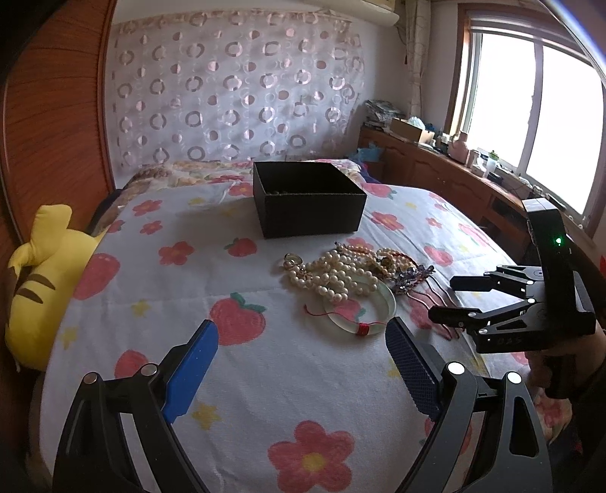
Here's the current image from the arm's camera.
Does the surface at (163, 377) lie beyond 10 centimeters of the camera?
No.
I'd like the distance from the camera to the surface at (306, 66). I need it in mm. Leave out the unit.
1515
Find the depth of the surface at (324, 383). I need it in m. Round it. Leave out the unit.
0.15
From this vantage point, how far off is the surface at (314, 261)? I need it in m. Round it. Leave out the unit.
0.24
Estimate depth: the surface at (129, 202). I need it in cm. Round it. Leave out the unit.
32
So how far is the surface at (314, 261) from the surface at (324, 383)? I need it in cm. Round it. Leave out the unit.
13
